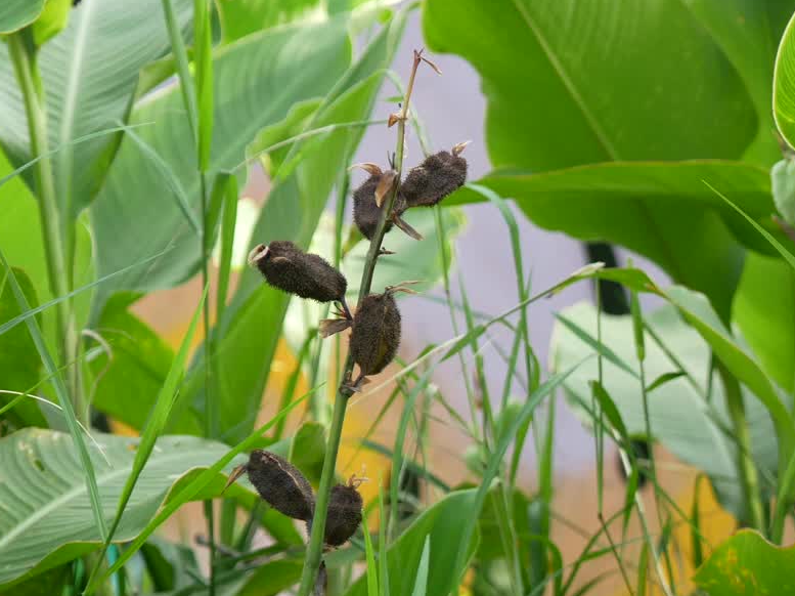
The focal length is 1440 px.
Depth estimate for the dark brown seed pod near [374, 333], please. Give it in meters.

0.404 m

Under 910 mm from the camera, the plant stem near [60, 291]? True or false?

true

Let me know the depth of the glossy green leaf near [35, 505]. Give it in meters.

0.560 m

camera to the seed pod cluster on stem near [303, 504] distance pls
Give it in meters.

0.426 m

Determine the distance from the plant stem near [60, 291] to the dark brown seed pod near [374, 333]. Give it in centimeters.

25.7 cm

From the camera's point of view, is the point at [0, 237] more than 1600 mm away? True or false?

false

